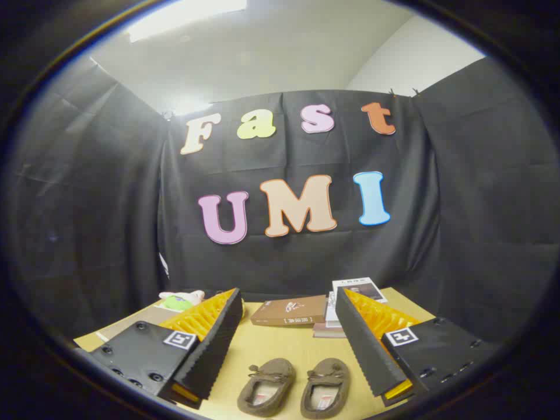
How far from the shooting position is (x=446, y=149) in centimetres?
74.4

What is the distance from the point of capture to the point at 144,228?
1.00 m

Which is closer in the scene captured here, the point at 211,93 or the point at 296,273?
the point at 296,273

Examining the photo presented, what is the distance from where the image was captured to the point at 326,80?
1112mm

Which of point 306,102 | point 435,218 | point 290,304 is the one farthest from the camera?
point 306,102

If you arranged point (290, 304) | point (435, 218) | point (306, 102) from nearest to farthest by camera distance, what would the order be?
point (290, 304) < point (435, 218) < point (306, 102)

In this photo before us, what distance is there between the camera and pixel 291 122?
3.448 feet

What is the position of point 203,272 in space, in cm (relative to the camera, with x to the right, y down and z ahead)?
(-46.4, 42.1, 103.1)

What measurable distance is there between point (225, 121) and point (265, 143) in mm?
373

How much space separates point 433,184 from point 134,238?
6.034 ft

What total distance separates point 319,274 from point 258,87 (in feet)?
5.01

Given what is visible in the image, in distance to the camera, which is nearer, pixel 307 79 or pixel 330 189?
pixel 330 189

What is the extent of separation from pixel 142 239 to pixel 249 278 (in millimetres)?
745

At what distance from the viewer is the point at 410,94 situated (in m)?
0.92

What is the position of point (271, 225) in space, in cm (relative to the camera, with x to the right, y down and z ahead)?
(-4.5, 9.2, 99.1)

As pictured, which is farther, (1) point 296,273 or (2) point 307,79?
(2) point 307,79

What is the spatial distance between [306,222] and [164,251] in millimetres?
949

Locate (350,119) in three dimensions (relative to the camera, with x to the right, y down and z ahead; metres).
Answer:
(0.424, -0.648, 0.996)

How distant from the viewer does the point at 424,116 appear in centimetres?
85.2

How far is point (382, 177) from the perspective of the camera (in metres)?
0.93

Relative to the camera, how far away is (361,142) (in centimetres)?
96.9

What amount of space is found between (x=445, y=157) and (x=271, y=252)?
1.20m

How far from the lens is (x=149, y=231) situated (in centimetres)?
103.8
